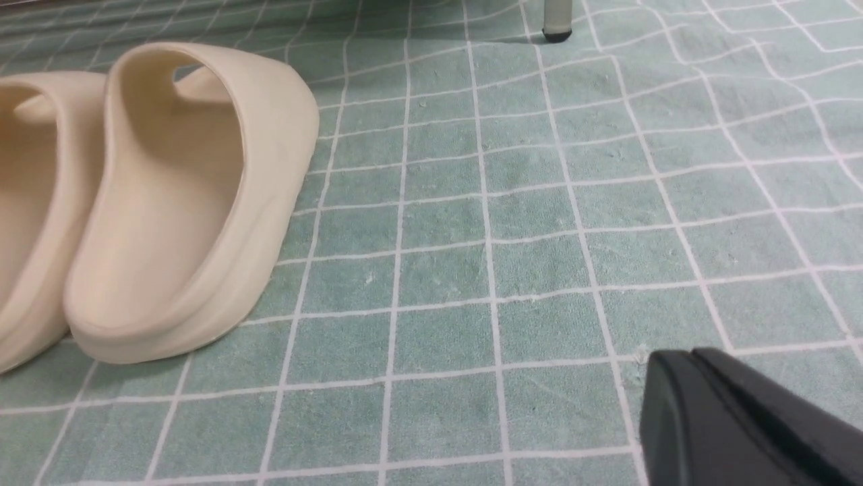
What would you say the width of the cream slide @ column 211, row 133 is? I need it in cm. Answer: 9.9 cm
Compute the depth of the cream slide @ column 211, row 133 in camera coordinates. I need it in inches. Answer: 14.9 in
